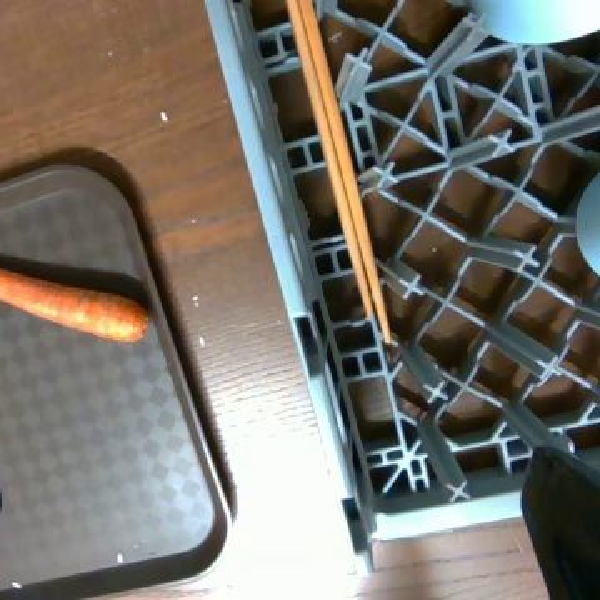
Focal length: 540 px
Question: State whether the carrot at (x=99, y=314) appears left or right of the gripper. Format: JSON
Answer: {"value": "left"}

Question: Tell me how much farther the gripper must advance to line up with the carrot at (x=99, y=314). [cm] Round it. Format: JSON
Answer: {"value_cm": 24}

